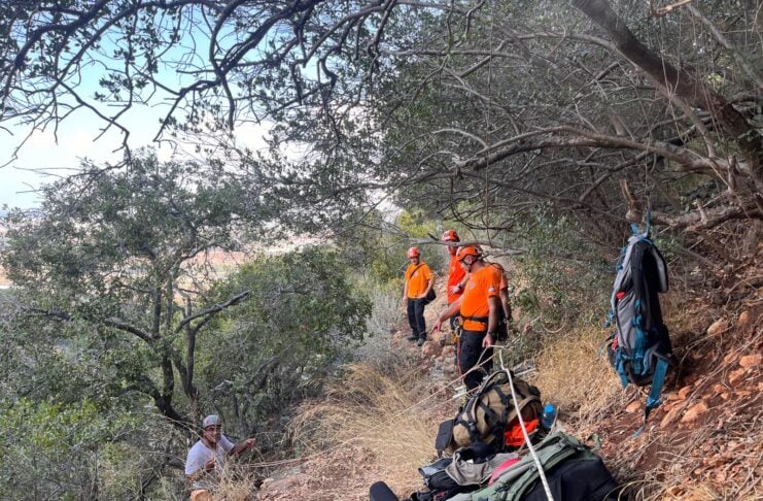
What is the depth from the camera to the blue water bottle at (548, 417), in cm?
419.9
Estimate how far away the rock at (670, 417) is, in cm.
349.7
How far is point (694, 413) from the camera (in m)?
3.340
